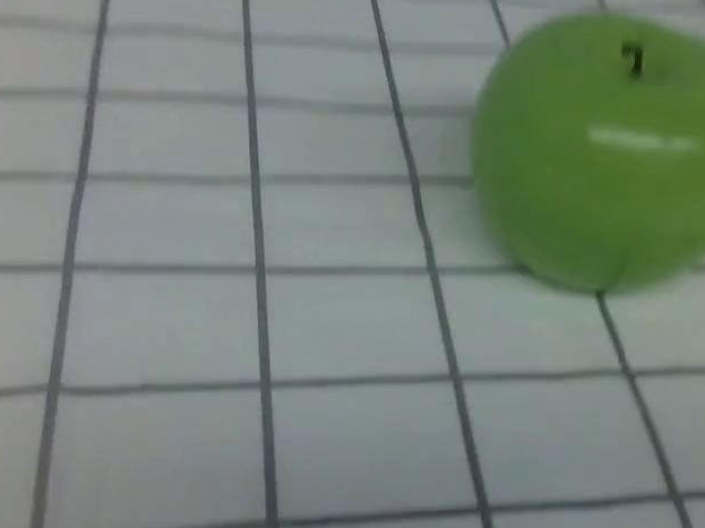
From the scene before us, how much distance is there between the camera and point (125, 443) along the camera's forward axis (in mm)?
233

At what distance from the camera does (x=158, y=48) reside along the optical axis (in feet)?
1.132

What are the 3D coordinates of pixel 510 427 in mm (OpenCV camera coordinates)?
(39, 40, 246)

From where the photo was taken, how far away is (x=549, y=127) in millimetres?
247

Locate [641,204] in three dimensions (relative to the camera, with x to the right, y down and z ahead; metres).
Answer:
(0.070, -0.015, 0.244)

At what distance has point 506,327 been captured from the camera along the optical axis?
27.1cm

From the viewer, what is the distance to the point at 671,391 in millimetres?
260

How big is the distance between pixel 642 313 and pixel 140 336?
0.441 ft

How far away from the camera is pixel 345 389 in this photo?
0.250 metres

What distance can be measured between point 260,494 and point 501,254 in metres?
0.105

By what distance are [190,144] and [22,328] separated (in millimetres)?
83

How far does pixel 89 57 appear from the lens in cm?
33.7

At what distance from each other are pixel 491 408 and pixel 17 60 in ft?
0.613

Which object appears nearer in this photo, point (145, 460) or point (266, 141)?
point (145, 460)

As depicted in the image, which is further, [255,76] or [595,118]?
[255,76]

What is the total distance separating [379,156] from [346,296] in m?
0.062

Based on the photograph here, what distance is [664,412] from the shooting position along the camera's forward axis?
10.03 inches

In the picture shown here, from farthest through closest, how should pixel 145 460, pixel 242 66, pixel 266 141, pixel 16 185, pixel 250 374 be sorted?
1. pixel 242 66
2. pixel 266 141
3. pixel 16 185
4. pixel 250 374
5. pixel 145 460

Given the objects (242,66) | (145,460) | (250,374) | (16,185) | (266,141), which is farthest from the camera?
(242,66)

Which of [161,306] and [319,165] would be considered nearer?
[161,306]

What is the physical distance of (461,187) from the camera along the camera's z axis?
31.2 centimetres

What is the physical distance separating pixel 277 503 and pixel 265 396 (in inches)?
1.17

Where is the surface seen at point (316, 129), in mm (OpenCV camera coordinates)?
(-11, -42, 323)
